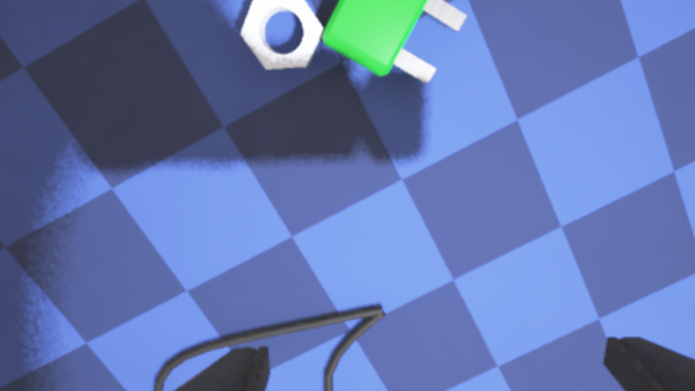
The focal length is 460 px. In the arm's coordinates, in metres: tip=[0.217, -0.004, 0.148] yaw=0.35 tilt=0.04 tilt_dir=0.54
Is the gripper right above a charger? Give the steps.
Charger: pixel (388, 11)
Going straight down, the gripper lands at: (388, 206)
Offset right in the image ≈ -0.002 m
Offset up in the image ≈ 0.079 m
Image right, in the arm's axes = (cos(yaw), sin(yaw)) = (cos(0.35), sin(0.35)) = (0.939, 0.343)
Image up, in the arm's axes = (-sin(yaw), cos(yaw)) = (-0.343, 0.939)
Move = offset right × image right + offset up × image up = -0.002 × (0.939, 0.343) + 0.079 × (-0.343, 0.939) = (-0.029, 0.073) m
Target = tip + move = (0.217, -0.004) + (-0.029, 0.073) = (0.188, 0.069) m
Distance to move = √((-0.029)² + 0.073²) = 0.079 m
Lined up (within 0.02 m)? 0.079 ≥ 0.02, so no
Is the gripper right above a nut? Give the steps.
Nut: pixel (259, 27)
Going straight down, the gripper lands at: (388, 206)
Offset right in the image ≈ -0.049 m
Offset up in the image ≈ 0.074 m
Image right, in the arm's axes = (cos(yaw), sin(yaw)) = (cos(0.35), sin(0.35)) = (0.939, 0.343)
Image up, in the arm's axes = (-sin(yaw), cos(yaw)) = (-0.343, 0.939)
Move = offset right × image right + offset up × image up = -0.049 × (0.939, 0.343) + 0.074 × (-0.343, 0.939) = (-0.071, 0.053) m
Target = tip + move = (0.217, -0.004) + (-0.071, 0.053) = (0.146, 0.049) m
Distance to move = √((-0.071)² + 0.053²) = 0.089 m
Lined up (within 0.02 m)? 0.089 ≥ 0.02, so no
